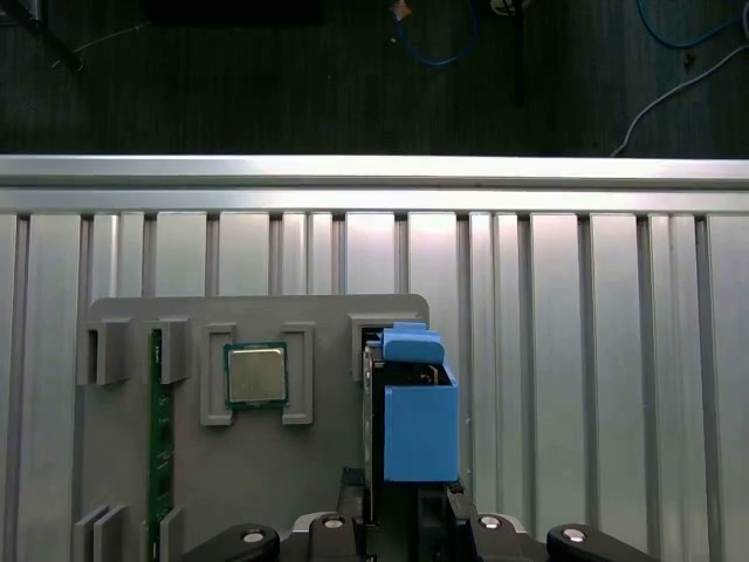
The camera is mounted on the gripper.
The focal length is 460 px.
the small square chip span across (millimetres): 34
